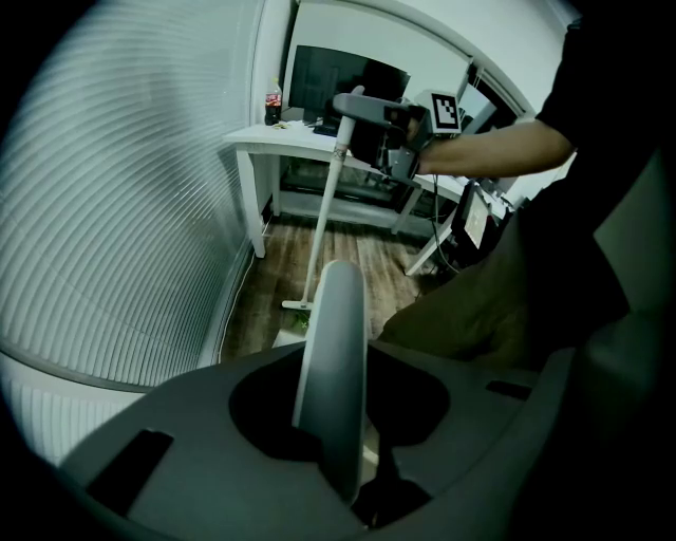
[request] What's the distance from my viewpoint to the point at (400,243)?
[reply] About 145 cm.
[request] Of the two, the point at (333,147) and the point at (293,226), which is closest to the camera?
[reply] The point at (333,147) is nearer.
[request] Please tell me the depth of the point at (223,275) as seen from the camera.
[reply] Depth: 76 cm.
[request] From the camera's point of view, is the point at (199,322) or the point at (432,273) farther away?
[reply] The point at (432,273) is deeper.
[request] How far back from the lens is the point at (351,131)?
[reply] I'd estimate 20 cm.
